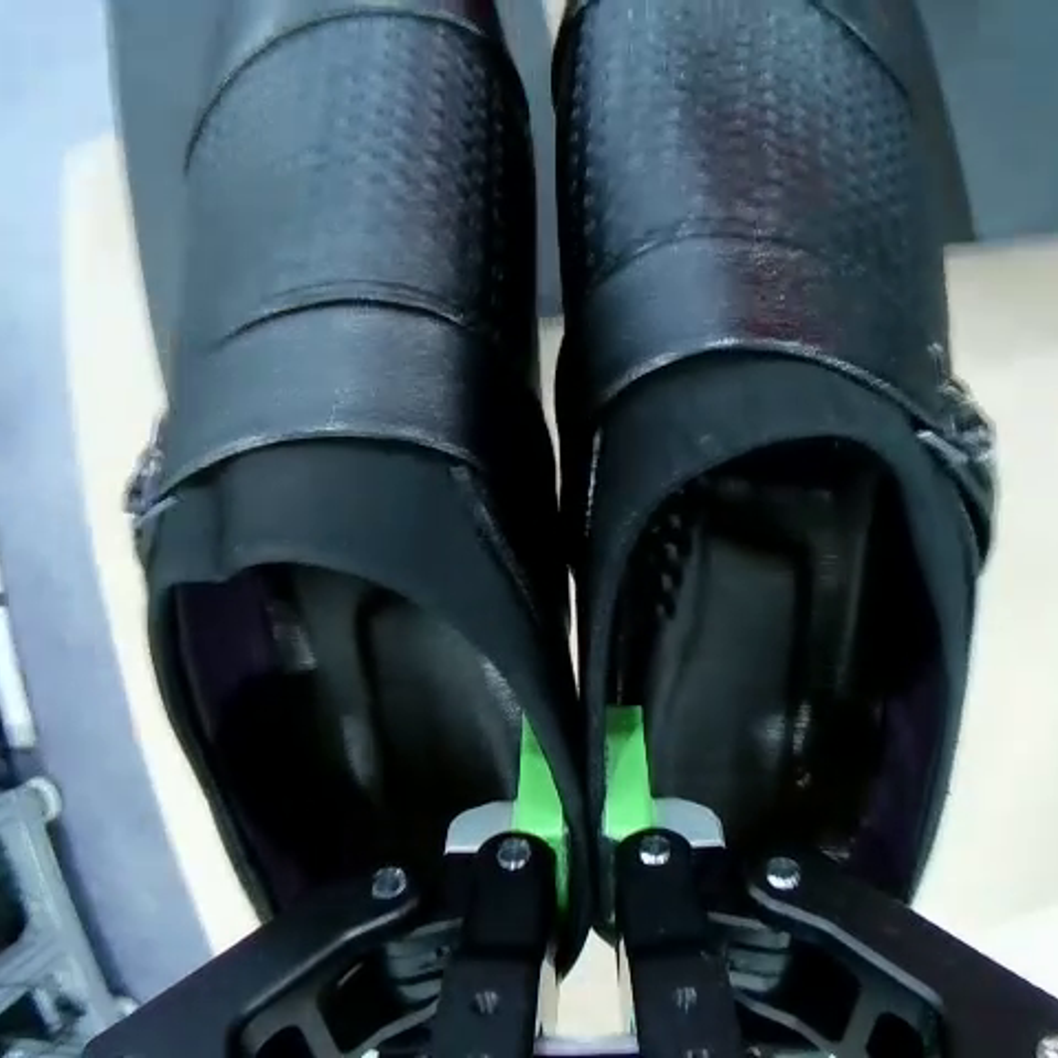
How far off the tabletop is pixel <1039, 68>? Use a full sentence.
Pixel <1039, 68> is 8.5 centimetres above the tabletop.

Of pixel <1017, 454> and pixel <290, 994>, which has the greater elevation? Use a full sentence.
The one that's higher is pixel <290, 994>.

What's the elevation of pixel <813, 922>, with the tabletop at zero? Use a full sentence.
Relative to the tabletop, the height of pixel <813, 922> is 31.4 centimetres.

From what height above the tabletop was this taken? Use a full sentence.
The lens's height over the tabletop is 40.5 centimetres.

